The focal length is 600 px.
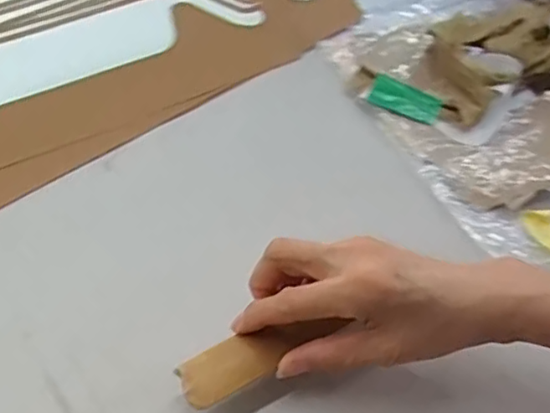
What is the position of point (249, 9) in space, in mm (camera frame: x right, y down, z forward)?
(-27, -190, 596)

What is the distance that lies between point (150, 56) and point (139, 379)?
300 mm

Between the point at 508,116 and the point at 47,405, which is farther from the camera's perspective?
the point at 508,116

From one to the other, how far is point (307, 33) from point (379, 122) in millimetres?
147

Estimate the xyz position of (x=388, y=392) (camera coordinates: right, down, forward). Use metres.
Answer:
(0.068, 0.113, 0.368)

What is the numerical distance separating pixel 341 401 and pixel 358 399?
1.1 centimetres

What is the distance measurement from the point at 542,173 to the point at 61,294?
0.379 metres

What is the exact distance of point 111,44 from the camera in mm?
538

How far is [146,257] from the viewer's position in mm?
427

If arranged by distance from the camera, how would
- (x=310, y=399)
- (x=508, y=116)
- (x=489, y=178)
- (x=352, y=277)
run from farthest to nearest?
1. (x=508, y=116)
2. (x=489, y=178)
3. (x=310, y=399)
4. (x=352, y=277)

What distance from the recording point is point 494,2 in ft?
2.184

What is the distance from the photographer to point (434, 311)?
321 millimetres

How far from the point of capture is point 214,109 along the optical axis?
518 mm

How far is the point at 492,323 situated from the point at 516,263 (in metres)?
0.044

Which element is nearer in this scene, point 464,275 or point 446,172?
point 464,275

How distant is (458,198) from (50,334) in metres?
0.315

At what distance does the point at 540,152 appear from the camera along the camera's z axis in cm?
51.4

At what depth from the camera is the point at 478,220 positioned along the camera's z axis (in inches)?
18.49

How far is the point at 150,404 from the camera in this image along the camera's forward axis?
345 millimetres

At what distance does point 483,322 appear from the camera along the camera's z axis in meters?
0.327

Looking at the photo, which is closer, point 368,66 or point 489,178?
point 489,178

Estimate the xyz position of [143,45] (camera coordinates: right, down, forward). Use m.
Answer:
(-0.121, -0.146, 0.548)

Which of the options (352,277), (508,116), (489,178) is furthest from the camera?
(508,116)
